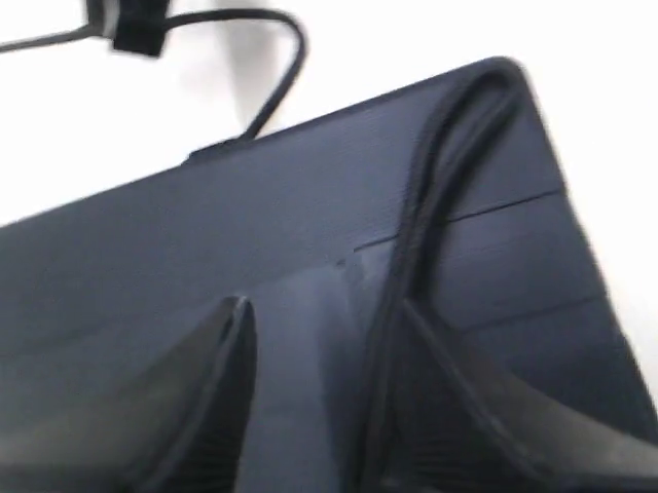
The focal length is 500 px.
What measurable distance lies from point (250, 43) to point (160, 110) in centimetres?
7.0

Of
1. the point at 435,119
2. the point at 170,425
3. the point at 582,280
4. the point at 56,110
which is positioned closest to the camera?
the point at 170,425

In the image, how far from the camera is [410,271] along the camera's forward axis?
18.3 cm

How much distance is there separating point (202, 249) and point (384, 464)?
0.107 m

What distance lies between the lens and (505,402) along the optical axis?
7.3 centimetres

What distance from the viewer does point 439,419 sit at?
0.089m

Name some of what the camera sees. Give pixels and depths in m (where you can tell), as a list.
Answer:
- black cord (412, 216)
- black case (206, 226): 0.212 m

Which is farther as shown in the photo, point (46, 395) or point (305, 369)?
point (46, 395)

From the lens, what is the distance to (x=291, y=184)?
20.7 centimetres

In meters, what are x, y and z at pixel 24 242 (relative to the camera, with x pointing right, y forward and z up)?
(-0.140, 0.236, -0.009)

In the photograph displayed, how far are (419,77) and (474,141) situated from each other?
0.289 feet

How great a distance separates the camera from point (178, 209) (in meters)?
0.219

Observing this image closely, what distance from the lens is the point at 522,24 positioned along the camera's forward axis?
0.258 meters

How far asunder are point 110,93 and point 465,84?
0.791ft

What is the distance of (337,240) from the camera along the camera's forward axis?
19.4 centimetres

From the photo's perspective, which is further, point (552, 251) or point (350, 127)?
point (350, 127)

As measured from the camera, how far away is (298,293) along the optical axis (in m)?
0.193

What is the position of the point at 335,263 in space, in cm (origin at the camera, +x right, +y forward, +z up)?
(0.3, 19.2, -1.5)
